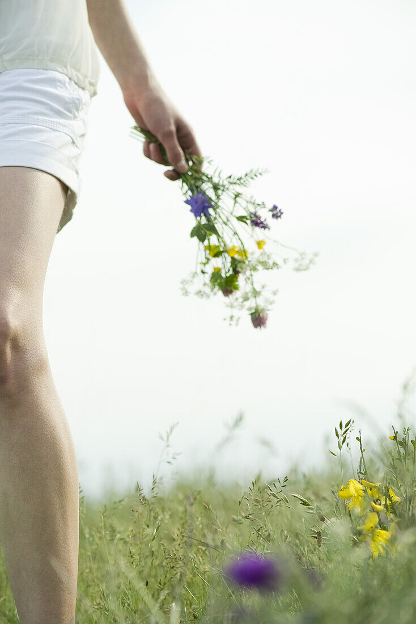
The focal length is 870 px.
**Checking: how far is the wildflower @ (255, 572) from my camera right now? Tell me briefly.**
73.3 cm, roughly.

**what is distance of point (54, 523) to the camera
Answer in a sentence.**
I'd say 83.5 cm.

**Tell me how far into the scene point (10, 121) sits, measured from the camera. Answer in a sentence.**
Its depth is about 92.4 cm.

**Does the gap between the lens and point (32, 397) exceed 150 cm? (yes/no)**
No

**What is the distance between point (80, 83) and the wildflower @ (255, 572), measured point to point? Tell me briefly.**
roughly 60.5 cm

